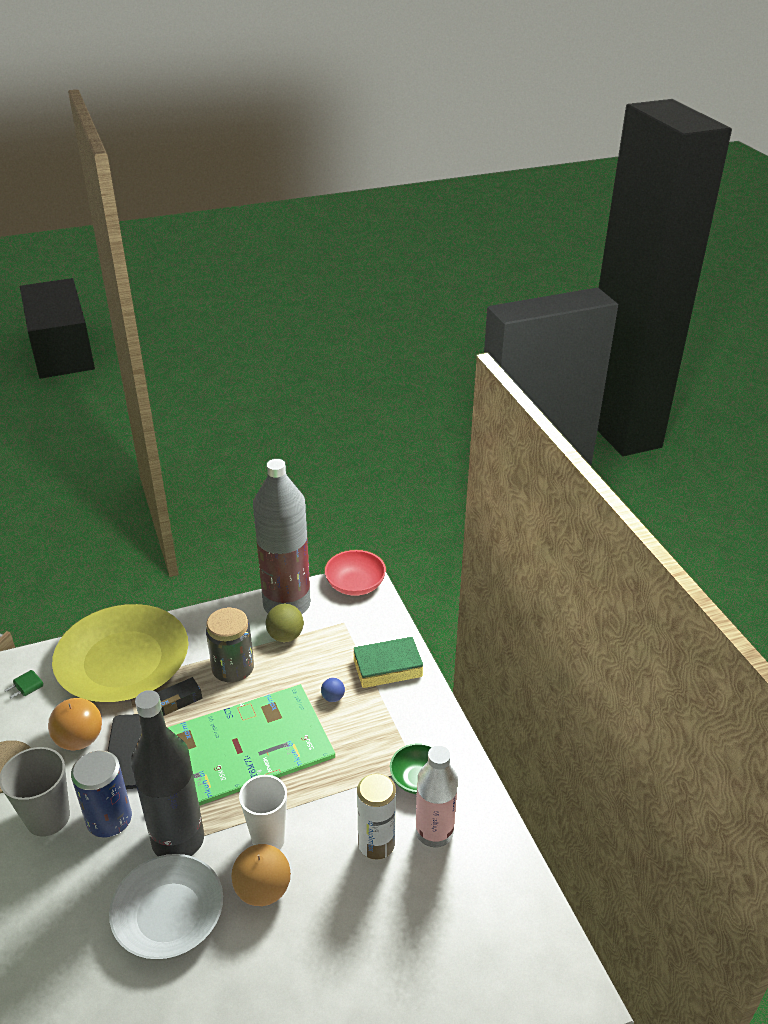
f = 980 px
Give me the direct distance from the cup seen at x=264, y=801 to the bottle seen at x=165, y=783.
1) 0.18 metres 2) 0.09 metres 3) 0.73 metres 4) 0.36 metres
=> 1) 0.18 metres
How far is the cup seen at x=264, y=801 from me, looking through this camera?
1) 0.70 metres 2) 0.99 metres 3) 1.40 metres
=> 3) 1.40 metres
Say how far the spot at x=286, y=587 is from the box seen at x=179, y=696.
1) 0.14 metres 2) 0.07 metres 3) 0.27 metres
=> 3) 0.27 metres
